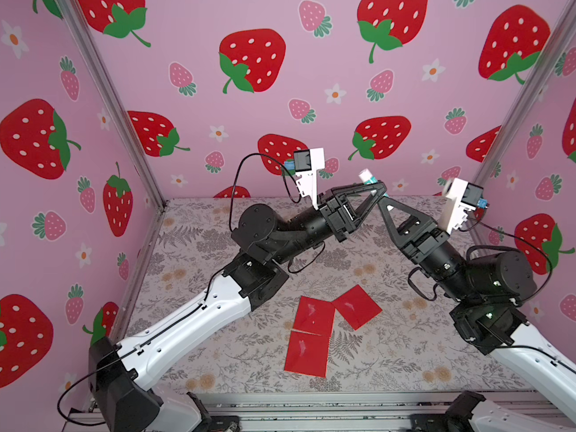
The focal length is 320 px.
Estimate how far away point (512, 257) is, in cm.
43.3
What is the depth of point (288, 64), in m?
0.893
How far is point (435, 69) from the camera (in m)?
0.904
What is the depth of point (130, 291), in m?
1.051
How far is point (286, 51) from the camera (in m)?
0.872
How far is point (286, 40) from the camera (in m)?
0.851
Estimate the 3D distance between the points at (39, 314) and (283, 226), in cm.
61.9
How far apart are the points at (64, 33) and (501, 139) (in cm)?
125.8
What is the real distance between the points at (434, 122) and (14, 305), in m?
1.179
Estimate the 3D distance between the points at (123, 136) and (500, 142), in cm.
120.1
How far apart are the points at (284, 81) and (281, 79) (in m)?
0.011
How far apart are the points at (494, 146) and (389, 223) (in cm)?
81.5
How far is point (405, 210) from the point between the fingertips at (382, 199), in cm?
4.0
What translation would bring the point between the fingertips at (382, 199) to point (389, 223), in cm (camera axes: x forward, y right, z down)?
-1.2, 0.8, 3.8
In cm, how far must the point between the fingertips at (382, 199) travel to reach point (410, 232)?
6.8
